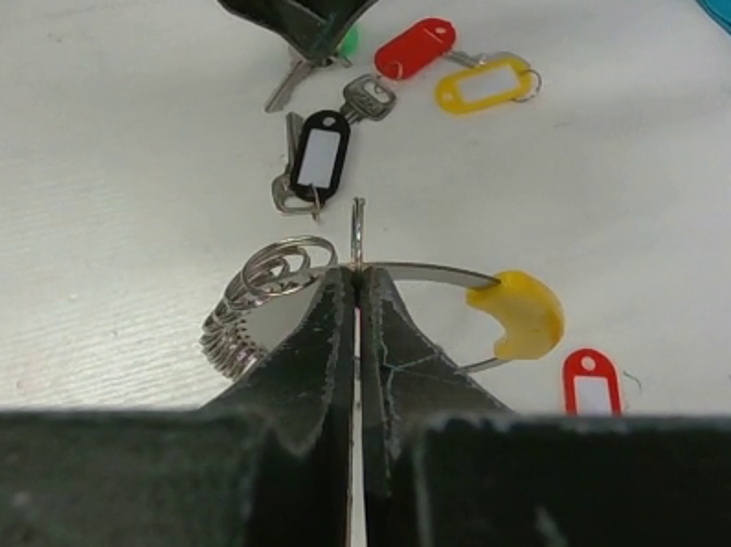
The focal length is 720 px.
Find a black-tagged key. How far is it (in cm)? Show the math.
Position in the image: (326, 133)
Opposite edges: (298, 151), (344, 163)
Apparent size = sqrt((344 - 298)^2 + (163 - 151)^2) = 48 px
Actual size: about 2.2 cm
Depth = focal length * actual size / apparent size = 720 * 2.2 / 48 = 33.0 cm
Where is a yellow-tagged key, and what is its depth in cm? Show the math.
Position in the image: (502, 79)
Opposite edges: (435, 100), (532, 71)
Apparent size = sqrt((532 - 435)^2 + (100 - 71)^2) = 101 px
Actual size: about 5.1 cm
Depth = focal length * actual size / apparent size = 720 * 5.1 / 101 = 36.4 cm
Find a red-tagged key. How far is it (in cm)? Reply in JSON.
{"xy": [428, 41], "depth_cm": 35.6}
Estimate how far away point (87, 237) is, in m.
0.305
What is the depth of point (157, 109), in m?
0.335
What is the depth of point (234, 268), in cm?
30.2
